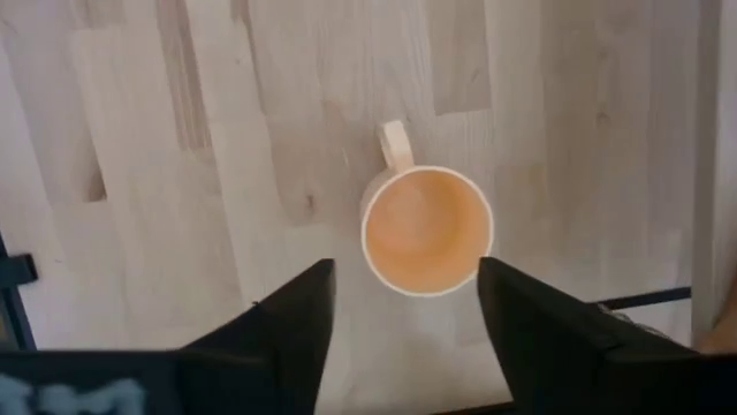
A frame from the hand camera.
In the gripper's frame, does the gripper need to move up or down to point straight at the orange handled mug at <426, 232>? Down
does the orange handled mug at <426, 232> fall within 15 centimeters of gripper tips No
